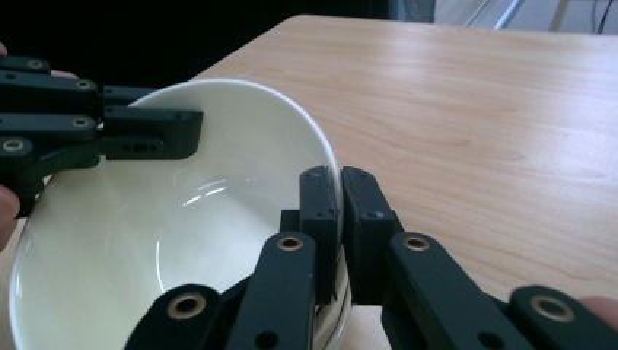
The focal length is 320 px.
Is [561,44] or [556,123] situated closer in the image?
[556,123]

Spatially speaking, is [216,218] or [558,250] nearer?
[216,218]

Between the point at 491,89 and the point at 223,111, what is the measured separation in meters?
0.295

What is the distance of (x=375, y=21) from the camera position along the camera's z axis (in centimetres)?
50.2

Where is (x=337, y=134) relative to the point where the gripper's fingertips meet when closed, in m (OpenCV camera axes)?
(0.020, -0.045, 0.197)

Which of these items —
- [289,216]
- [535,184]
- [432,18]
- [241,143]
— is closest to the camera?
[289,216]

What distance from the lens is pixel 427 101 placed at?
0.325 meters

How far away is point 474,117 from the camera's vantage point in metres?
0.295

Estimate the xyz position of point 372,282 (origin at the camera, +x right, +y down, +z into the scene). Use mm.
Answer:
(15, 26, 75)

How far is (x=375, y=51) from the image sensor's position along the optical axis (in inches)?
16.79

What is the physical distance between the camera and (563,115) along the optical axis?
0.909ft

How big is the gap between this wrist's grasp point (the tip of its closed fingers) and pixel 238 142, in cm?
6.3

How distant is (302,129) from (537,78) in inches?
12.77

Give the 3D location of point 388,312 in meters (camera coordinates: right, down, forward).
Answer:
(0.019, 0.032, 0.073)

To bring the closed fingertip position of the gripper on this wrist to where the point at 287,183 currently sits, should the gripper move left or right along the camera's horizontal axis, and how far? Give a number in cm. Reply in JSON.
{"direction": "left", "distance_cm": 1.9}

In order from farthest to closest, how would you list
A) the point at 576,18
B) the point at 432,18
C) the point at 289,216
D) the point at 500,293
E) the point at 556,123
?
the point at 432,18, the point at 576,18, the point at 556,123, the point at 500,293, the point at 289,216

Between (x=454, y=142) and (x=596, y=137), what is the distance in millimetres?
107

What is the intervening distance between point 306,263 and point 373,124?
0.265 m

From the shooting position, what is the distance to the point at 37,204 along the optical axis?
0.340ft

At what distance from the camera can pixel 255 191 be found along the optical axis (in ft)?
0.537

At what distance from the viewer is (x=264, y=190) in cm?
16.2

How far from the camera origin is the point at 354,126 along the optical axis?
1.035 ft

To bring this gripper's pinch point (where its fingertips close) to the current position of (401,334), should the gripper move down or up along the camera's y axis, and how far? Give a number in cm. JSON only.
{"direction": "down", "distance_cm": 2.7}

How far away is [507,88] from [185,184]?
0.322 meters

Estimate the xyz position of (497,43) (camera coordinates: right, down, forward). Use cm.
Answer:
(23.4, -16.3, 38.9)

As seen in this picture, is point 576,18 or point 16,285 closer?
point 16,285
